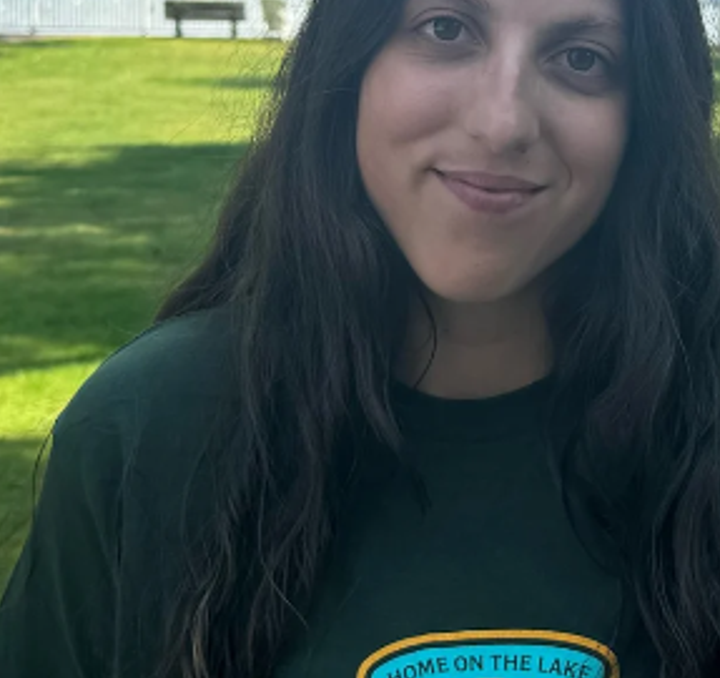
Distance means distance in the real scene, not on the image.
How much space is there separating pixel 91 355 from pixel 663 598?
795 cm

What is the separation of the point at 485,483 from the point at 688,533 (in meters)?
0.18

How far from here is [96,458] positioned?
1.66 metres

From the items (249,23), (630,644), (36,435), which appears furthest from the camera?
(249,23)

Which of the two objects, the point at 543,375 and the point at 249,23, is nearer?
the point at 543,375

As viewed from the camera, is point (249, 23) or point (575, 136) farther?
point (249, 23)

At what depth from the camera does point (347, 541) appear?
5.40 feet

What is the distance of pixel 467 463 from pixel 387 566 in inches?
4.7

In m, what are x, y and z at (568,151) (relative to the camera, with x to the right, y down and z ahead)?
(0.19, -0.17, 1.70)

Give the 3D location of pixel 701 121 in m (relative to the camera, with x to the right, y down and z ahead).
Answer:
(0.32, -0.20, 1.75)

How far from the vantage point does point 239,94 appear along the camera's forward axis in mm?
2192

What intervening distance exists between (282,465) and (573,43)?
461mm

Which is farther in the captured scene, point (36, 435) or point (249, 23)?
point (249, 23)

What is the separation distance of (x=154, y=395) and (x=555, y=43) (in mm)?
480

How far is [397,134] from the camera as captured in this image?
173cm

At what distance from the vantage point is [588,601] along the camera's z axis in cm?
161

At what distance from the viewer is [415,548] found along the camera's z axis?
162cm

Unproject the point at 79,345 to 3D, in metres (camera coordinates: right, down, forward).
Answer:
(-1.41, 0.04, 9.61)

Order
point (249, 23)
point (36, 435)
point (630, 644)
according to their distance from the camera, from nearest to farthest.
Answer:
1. point (630, 644)
2. point (36, 435)
3. point (249, 23)

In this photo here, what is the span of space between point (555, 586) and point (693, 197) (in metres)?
0.41

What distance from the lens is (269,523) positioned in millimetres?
1635

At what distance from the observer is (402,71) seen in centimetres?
173

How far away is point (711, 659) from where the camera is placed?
1.61 meters
